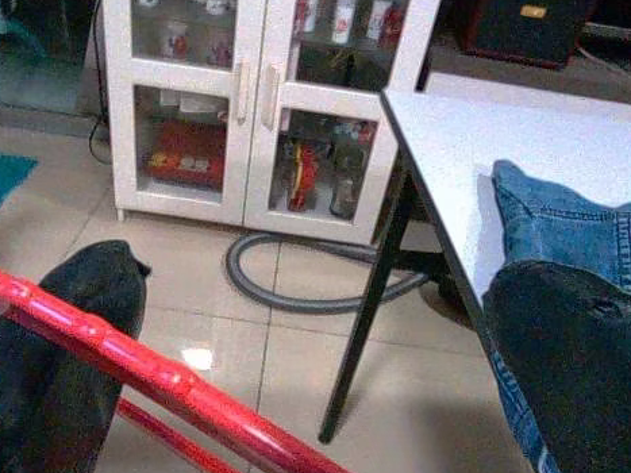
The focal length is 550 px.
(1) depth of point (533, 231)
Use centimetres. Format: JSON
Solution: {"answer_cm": 43}
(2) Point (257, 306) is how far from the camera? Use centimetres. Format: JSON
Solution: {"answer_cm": 128}
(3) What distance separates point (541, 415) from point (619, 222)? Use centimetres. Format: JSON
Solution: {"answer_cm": 40}
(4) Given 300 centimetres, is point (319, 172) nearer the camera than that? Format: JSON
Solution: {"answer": true}
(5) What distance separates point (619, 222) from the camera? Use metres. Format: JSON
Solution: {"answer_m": 0.43}
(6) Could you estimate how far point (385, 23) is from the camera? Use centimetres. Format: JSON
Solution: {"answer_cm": 121}
